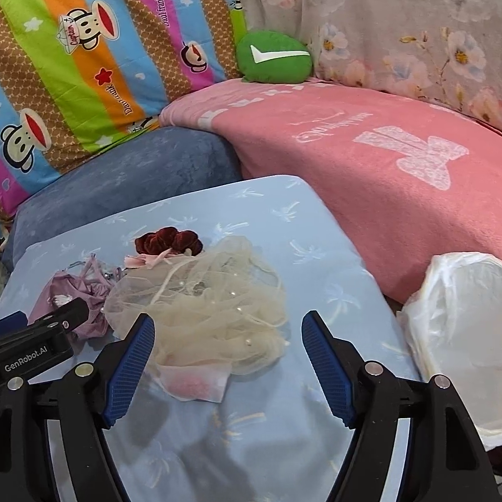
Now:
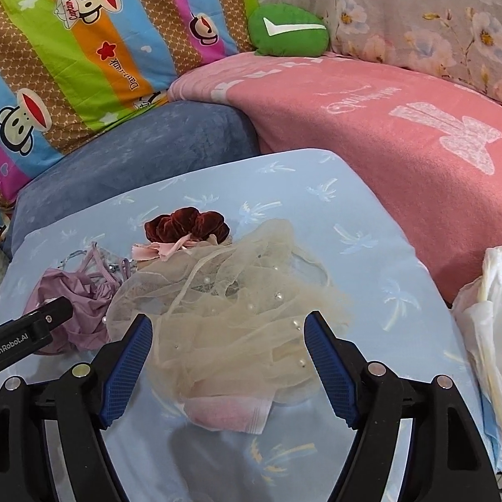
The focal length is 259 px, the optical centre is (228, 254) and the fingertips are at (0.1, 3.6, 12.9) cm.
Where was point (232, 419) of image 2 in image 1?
[198, 391]
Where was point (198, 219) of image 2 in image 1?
[177, 236]
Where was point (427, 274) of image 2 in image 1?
[372, 280]
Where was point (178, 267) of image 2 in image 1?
[160, 274]
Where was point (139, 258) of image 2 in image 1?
[130, 266]
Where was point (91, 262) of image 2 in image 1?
[90, 270]
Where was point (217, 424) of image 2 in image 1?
[185, 395]
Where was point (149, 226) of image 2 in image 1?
[138, 242]
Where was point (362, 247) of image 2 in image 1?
[312, 259]
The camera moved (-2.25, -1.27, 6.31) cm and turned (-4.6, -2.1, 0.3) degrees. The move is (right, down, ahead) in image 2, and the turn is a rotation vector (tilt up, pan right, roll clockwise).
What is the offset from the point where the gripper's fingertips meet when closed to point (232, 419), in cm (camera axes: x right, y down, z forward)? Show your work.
Same point in image 1: (198, 391)
Lens distortion: too large to triangulate
Depth by eye ≈ 14.9 cm
Right of the camera ≈ 0.3 cm
Down from the camera ≈ 11.1 cm
Offset = (right, down, depth) - fingertips = (0.3, 11.1, 14.9) - (0.1, 3.6, 12.9) = (0.2, 7.5, 2.0) cm
Would the fingertips close on that exact spot? no
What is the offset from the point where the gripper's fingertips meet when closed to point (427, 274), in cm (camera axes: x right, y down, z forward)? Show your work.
Same point in image 1: (372, 280)
Lens distortion: too large to triangulate
Depth by eye ≈ 20.4 cm
Right of the camera ≈ 20.1 cm
Down from the camera ≈ 2.1 cm
Offset = (right, down, depth) - fingertips = (20.1, 2.1, 20.4) - (0.1, 3.6, 12.9) = (20.0, -1.5, 7.5) cm
Would the fingertips close on that exact spot? no
